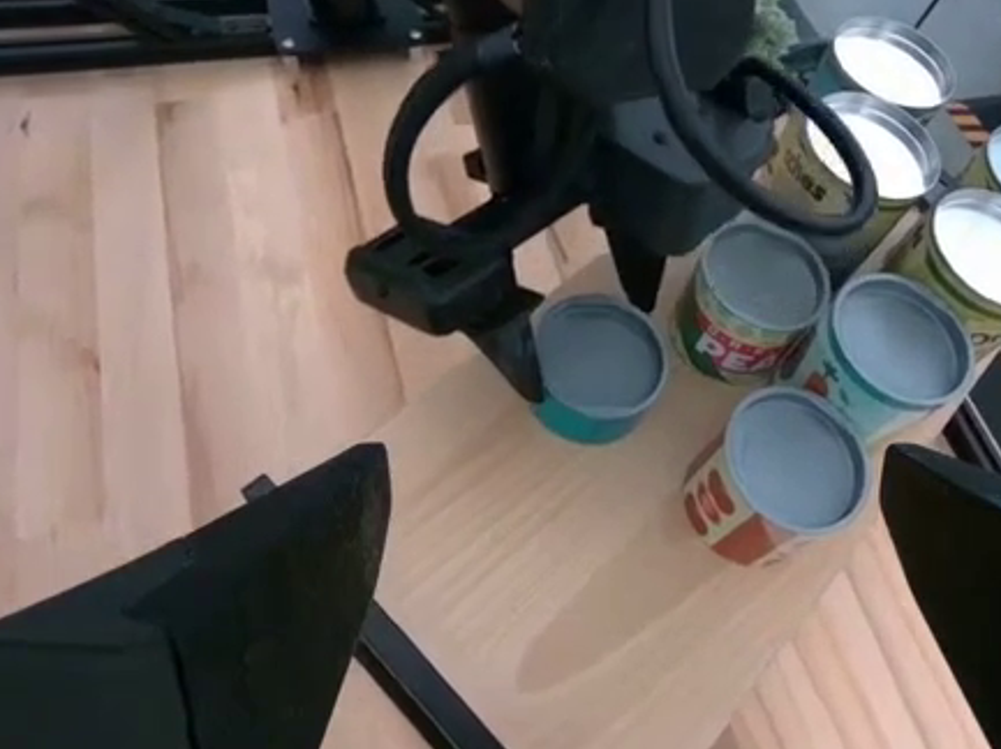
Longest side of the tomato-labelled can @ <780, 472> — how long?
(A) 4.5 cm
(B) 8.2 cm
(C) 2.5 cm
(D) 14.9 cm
B
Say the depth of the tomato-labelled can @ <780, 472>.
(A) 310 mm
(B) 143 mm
A
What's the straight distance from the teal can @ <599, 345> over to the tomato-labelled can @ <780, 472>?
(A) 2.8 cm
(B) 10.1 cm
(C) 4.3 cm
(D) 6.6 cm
B
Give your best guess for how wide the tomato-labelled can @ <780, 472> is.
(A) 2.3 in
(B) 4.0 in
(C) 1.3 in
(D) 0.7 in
A
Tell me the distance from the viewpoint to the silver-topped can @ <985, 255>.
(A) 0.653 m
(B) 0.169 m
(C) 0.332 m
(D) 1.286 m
C
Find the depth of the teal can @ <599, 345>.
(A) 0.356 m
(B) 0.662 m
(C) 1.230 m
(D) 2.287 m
A
